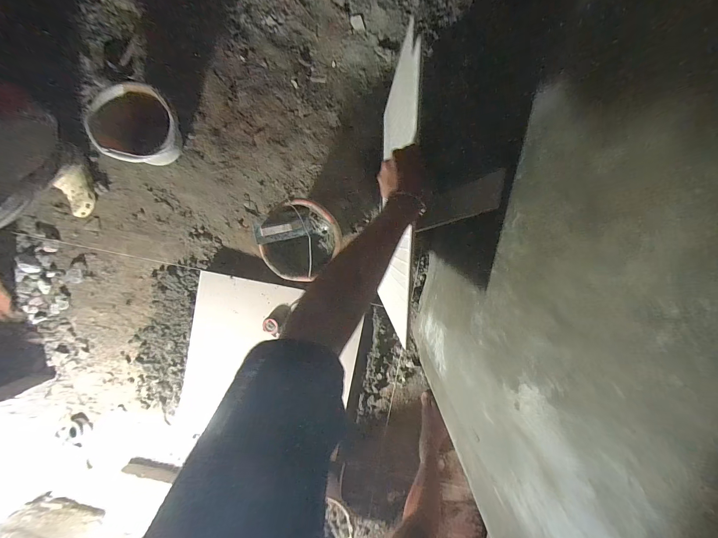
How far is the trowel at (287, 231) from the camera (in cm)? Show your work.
Edge pixels: (254, 236), (313, 225)
Actual span: about 18.6 cm
Span in pixels = sqrt((313 - 254)^2 + (236 - 225)^2) = 60 px
Focal length: about 310 px
Depth = focal length * actual span / span in pixels = 310 * 18.6 / 60 = 96.1 cm
